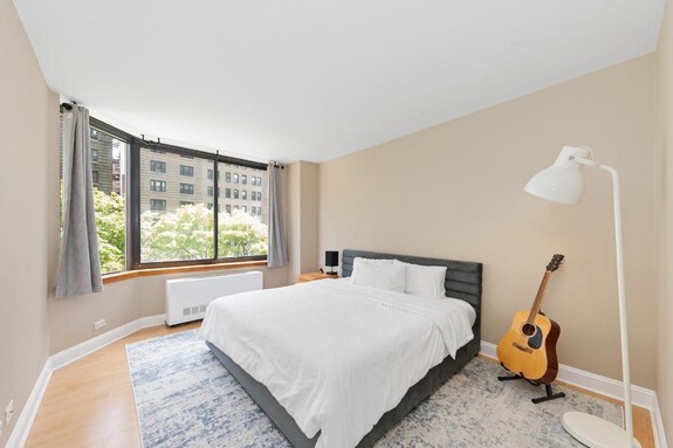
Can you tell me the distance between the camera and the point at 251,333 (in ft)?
6.50

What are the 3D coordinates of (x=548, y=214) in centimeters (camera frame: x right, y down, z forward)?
(187, -7, 246)

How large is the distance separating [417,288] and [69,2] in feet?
11.4

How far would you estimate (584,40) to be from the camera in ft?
6.42

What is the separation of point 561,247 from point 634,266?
0.44 metres

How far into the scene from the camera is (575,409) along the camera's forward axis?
6.50 ft

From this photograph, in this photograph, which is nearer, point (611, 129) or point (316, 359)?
point (316, 359)

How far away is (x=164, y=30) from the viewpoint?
1732 millimetres

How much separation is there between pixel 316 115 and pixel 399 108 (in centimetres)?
90

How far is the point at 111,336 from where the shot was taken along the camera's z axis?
3.02 meters

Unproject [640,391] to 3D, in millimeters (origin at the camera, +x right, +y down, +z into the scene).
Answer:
(2260, 1256, 2039)

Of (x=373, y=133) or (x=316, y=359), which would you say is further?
(x=373, y=133)

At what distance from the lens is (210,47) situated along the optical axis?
6.22ft

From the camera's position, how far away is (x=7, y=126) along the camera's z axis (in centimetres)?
151

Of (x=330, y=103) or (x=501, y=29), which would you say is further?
(x=330, y=103)

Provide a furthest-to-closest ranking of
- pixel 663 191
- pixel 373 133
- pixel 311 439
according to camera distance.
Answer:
1. pixel 373 133
2. pixel 663 191
3. pixel 311 439

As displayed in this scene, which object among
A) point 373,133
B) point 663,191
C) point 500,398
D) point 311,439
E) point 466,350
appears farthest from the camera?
point 373,133

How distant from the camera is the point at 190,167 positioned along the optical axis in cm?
412

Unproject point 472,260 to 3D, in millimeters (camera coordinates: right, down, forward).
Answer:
(1461, 405, 2948)

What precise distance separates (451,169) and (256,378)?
2.87m

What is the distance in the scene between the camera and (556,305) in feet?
7.82

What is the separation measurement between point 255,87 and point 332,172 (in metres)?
2.46

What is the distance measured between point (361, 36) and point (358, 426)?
7.79 feet
